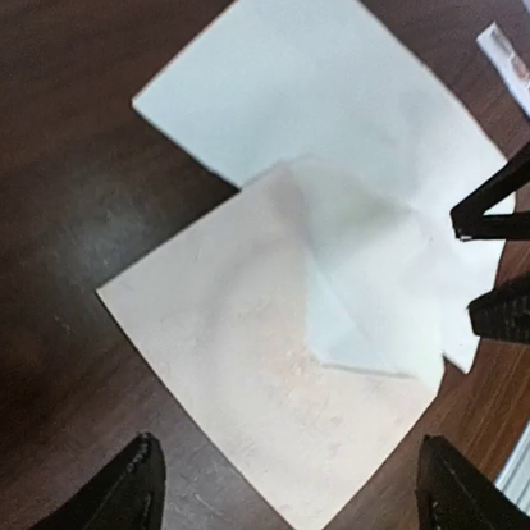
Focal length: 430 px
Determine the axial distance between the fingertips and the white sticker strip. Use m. ~0.369 m.
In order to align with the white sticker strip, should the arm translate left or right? Right.
